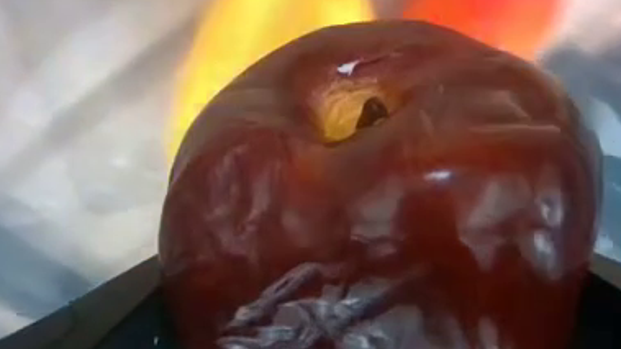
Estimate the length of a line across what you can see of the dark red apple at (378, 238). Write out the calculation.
Real size: about 6.6 cm
Endpoints: (159, 238), (593, 238)
Size in the image = 593 - 159 = 434 px
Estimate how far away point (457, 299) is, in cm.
7.1
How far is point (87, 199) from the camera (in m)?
0.238
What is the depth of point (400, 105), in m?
0.077
